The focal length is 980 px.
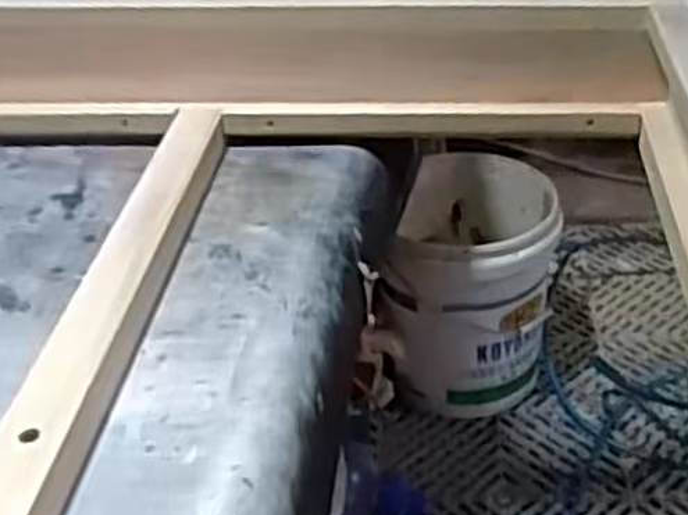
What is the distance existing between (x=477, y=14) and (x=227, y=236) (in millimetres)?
322

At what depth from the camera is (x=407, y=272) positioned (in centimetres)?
145.0

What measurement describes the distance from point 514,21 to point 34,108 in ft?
1.603

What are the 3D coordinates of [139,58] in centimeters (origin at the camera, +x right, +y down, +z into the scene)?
(-19.6, -19.4, 99.9)

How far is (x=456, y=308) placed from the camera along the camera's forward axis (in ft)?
4.870

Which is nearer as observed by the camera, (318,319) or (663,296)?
(318,319)

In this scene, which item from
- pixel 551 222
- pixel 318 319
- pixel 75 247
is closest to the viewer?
pixel 318 319

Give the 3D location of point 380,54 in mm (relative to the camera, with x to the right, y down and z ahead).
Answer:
(36, -195, 952)

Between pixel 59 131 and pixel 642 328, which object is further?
pixel 642 328

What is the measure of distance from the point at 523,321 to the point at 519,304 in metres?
0.037

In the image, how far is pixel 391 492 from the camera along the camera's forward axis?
1.295m

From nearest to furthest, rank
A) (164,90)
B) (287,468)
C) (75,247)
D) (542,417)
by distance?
(287,468), (75,247), (164,90), (542,417)

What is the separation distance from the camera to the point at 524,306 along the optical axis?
4.902ft

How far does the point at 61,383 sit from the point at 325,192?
0.333 meters

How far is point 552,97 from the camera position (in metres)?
0.952

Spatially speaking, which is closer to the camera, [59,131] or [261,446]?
[261,446]

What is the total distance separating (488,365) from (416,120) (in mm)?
666

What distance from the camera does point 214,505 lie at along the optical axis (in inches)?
24.26

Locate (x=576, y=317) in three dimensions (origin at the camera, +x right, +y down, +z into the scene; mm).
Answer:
(441, 114, 1821)

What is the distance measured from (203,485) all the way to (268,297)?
195mm

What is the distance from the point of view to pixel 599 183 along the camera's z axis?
84.21 inches

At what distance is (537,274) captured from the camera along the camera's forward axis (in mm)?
1460

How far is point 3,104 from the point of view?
1039 mm
